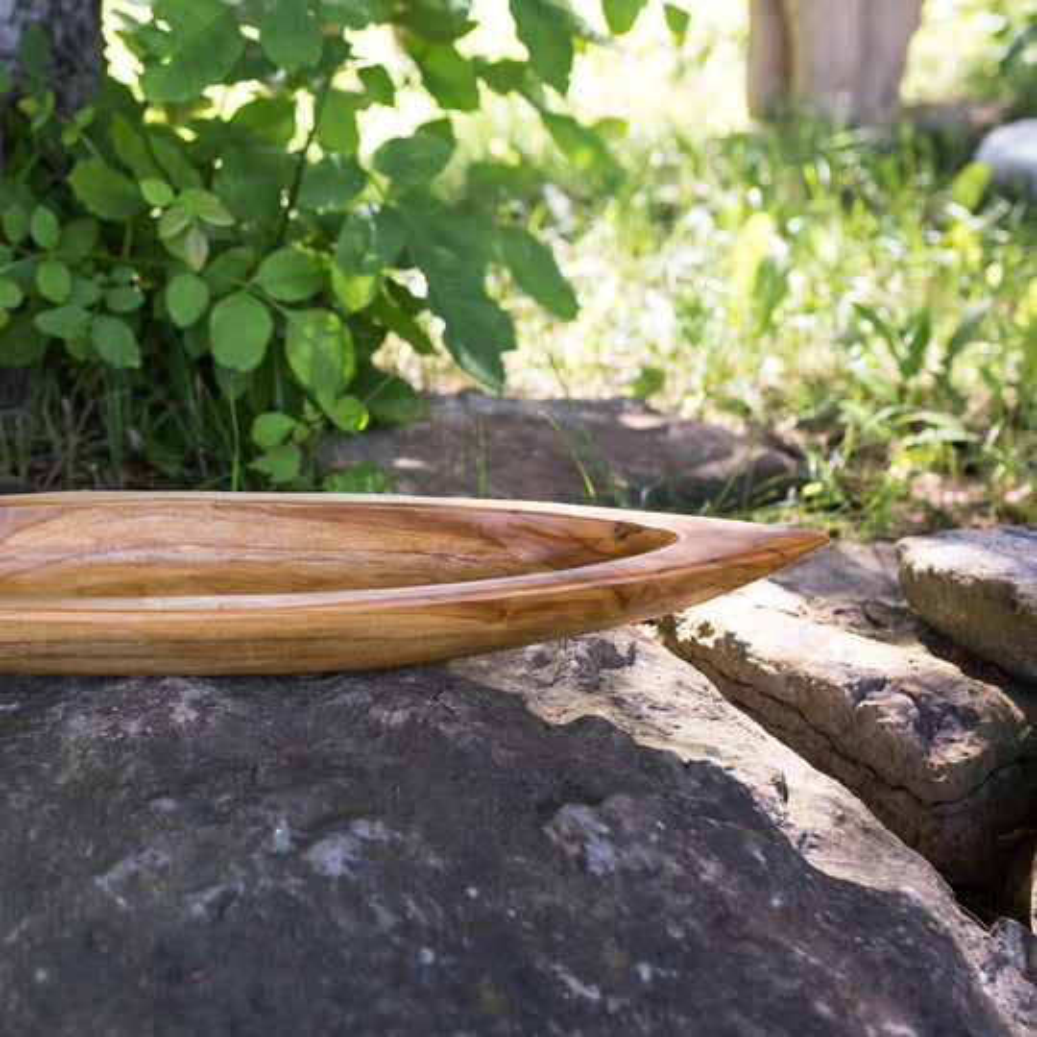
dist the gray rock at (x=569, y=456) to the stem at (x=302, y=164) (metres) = 0.37
